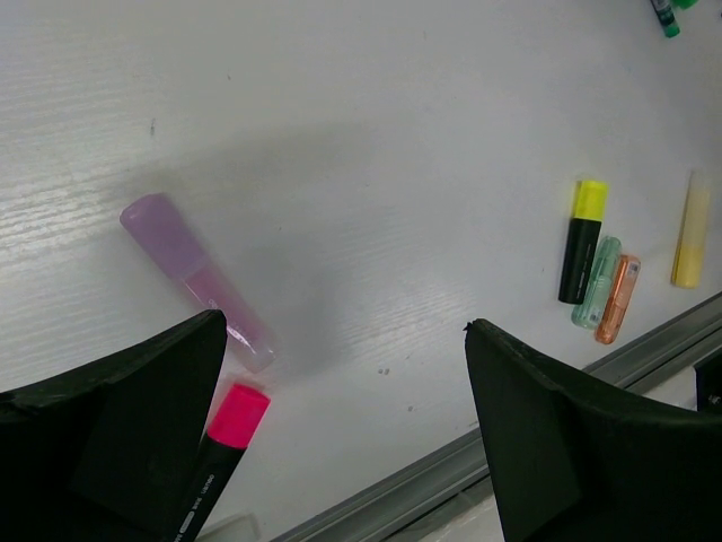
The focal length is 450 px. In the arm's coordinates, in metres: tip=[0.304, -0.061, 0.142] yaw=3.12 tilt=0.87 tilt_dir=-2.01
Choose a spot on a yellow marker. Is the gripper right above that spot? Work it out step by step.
Yellow marker: at (690, 248)
Where the gripper would land: (257, 280)
Error right in the picture: about 0.431 m
Error up in the picture: about 0.013 m
Picture right, in the arm's axes = (cos(yaw), sin(yaw)) = (cos(3.12), sin(3.12)) = (-1.000, 0.022)
Picture up, in the arm's axes = (-sin(yaw), cos(yaw)) = (-0.022, -1.000)
Move = error right * picture right + error up * picture up = 0.431 * (-1.000, 0.022) + 0.013 * (-0.022, -1.000) = (-0.431, -0.004) m
New position = tip + move = (0.304, -0.061) + (-0.431, -0.004) = (-0.127, -0.065) m
Distance to move = sqrt((-0.431)^2 + (-0.004)^2) = 0.431 m
Lined up (within 0.02 m)? 0.431 >= 0.02, so no
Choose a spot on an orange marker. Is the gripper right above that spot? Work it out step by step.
Orange marker: at (627, 271)
Where the gripper would land: (257, 280)
Error right in the picture: about 0.334 m
Error up in the picture: about -0.007 m, ignoring height (the point only appears above the landing spot because of the viewpoint)
Picture right, in the arm's axes = (cos(yaw), sin(yaw)) = (cos(3.12), sin(3.12)) = (-1.000, 0.022)
Picture up, in the arm's axes = (-sin(yaw), cos(yaw)) = (-0.022, -1.000)
Move = error right * picture right + error up * picture up = 0.334 * (-1.000, 0.022) + (-0.007) * (-0.022, -1.000) = (-0.334, 0.014) m
New position = tip + move = (0.304, -0.061) + (-0.334, 0.014) = (-0.030, -0.047) m
Distance to move = sqrt((-0.334)^2 + 0.014^2) = 0.334 m
Lined up (within 0.02 m)? 0.334 >= 0.02, so no
